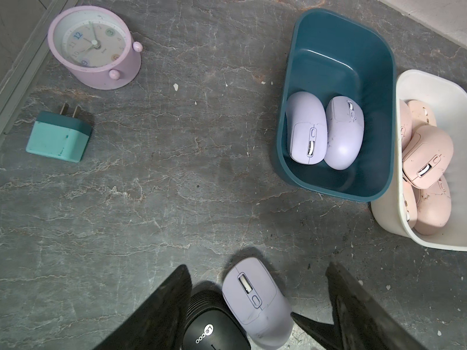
You point straight at the lavender alarm clock after moving 20.9 cm to the left and 10.6 cm up.
The along-axis distance from the fingertips to the lavender alarm clock works out to 22.0 cm.
Relative to the end effector, the black mouse at (214, 331) falls on the left.
